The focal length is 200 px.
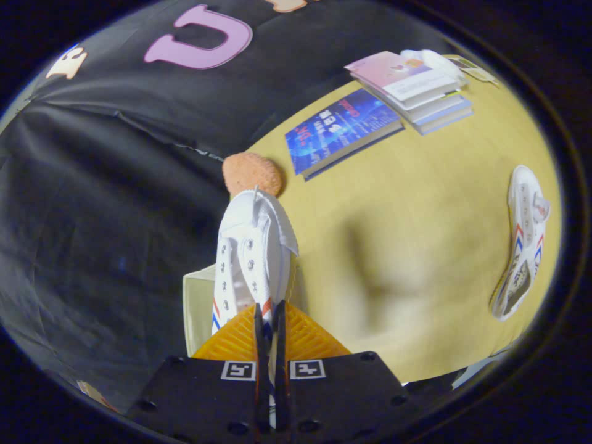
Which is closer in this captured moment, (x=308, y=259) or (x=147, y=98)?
(x=308, y=259)

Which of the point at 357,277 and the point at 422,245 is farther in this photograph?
the point at 357,277

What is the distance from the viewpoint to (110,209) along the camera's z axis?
424 mm

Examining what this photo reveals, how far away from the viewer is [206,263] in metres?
0.656

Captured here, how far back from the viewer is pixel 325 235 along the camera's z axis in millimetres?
392

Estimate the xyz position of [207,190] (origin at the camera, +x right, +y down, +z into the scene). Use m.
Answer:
(-0.358, -0.153, 0.761)

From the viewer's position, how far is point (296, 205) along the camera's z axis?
46.1 cm

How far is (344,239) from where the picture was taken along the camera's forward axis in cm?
36.3

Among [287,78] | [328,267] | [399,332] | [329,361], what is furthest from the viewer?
[287,78]

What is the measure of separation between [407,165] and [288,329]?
354mm

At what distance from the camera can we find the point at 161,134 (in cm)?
61.3

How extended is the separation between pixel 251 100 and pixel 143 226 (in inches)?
24.67

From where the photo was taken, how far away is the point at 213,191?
781 mm

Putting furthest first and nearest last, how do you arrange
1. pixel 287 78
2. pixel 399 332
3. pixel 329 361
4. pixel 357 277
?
pixel 287 78, pixel 357 277, pixel 399 332, pixel 329 361

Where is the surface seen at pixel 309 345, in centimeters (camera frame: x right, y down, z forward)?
(0.9, 7.0, 8.3)

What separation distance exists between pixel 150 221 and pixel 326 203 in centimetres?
54.9

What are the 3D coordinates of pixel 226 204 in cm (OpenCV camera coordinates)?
(-29.3, -8.7, 81.4)

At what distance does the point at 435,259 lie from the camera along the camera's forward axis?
0.250 m

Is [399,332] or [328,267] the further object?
[328,267]

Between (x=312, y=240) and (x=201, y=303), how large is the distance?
28.8 cm

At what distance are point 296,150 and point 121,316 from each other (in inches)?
28.24

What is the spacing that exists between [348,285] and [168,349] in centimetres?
61.4

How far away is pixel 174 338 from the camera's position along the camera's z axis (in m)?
0.461
